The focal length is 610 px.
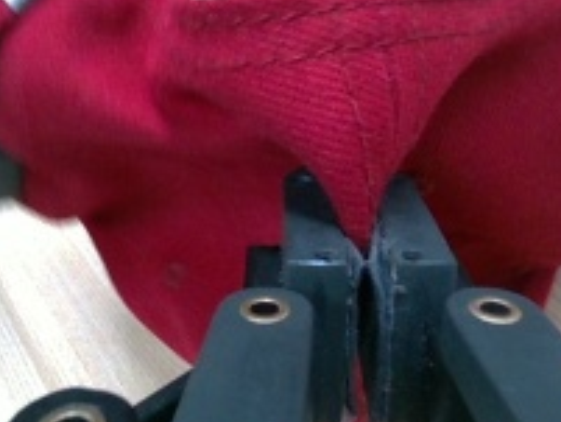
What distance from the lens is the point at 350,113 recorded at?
0.083m

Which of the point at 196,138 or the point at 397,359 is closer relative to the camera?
the point at 397,359

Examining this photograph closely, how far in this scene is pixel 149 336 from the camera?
220 mm

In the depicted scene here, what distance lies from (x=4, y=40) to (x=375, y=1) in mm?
74

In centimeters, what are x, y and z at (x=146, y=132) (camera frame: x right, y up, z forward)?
(-2.4, 1.4, 10.8)

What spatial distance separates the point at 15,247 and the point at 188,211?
152 millimetres

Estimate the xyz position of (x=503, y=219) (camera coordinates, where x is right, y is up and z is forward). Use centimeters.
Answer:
(4.9, -0.2, 13.2)

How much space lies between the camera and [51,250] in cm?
25.7

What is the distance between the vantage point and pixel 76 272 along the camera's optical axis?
9.69 inches

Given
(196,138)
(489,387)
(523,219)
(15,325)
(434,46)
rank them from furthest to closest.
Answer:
(15,325) → (523,219) → (196,138) → (434,46) → (489,387)

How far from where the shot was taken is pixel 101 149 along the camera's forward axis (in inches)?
4.77

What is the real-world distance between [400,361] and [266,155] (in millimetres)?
43

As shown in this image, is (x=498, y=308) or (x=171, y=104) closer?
(x=498, y=308)

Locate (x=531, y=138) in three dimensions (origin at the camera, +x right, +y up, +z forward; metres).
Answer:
(0.044, 0.013, 0.105)

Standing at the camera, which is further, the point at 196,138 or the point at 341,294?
the point at 196,138

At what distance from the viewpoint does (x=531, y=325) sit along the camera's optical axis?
6.9 cm

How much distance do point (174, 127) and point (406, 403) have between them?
0.059 metres

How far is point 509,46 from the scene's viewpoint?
89 millimetres

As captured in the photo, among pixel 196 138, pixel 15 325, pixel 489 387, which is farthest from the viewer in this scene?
pixel 15 325

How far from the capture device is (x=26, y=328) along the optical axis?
0.768ft

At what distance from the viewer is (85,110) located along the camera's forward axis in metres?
0.109

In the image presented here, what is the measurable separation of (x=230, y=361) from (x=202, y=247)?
0.297ft
